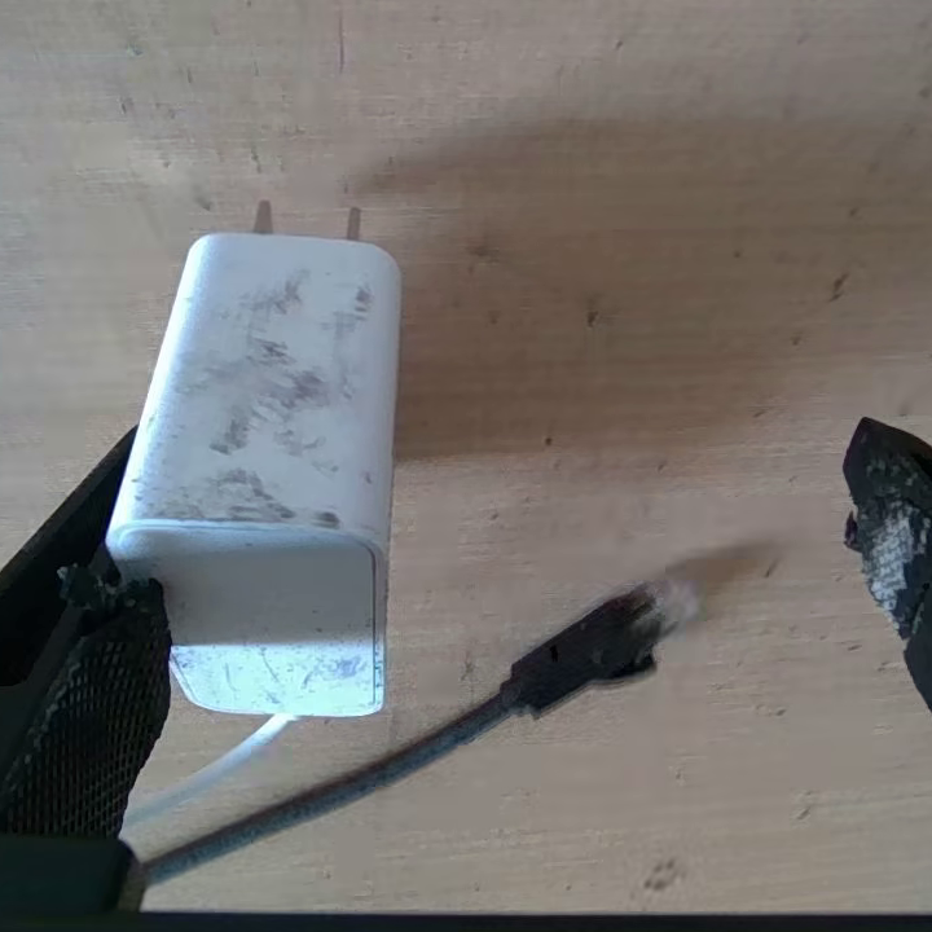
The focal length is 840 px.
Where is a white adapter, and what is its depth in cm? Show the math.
Position in the image: (254, 493)
Edge pixels: (127, 468), (390, 478)
Size in the image = sqrt((390 - 127)^2 + (478 - 468)^2) = 263 px
True size: about 2.7 cm
Depth = focal length * true size / size in the image = 840 * 2.7 / 263 = 8.6 cm
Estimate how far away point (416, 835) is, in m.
0.215
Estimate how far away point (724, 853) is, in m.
0.228
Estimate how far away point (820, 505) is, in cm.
18.1
